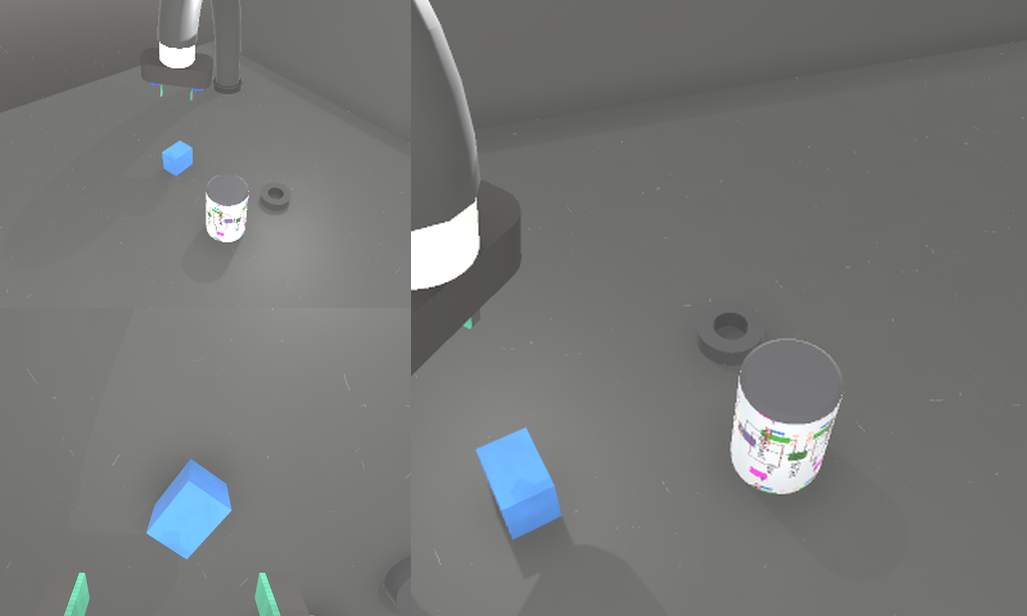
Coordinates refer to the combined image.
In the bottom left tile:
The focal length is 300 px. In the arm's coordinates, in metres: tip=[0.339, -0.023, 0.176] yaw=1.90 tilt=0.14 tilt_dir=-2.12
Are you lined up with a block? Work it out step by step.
Block: at (189, 509)
Spot straight below the gripper: (188, 451)
Error right in the picture ≈ 0.003 m
Error up in the picture ≈ -0.028 m
Picture right, in the arm's axes = (cos(yaw), sin(yaw)) = (cos(1.90), sin(1.90)) = (-0.323, 0.946)
Picture up, in the arm's axes = (-sin(yaw), cos(yaw)) = (-0.946, -0.323)
Move = error right × picture right + error up × picture up = 0.003 × (-0.323, 0.946) + (-0.028) × (-0.946, -0.323) = (0.026, 0.012) m
Goal = tip + move = (0.339, -0.023) + (0.026, 0.012) = (0.365, -0.011) m
Distance to move = √(0.026² + 0.012²) = 0.029 m
Lined up (within 0.02 m)? 0.029 ≥ 0.02, so no
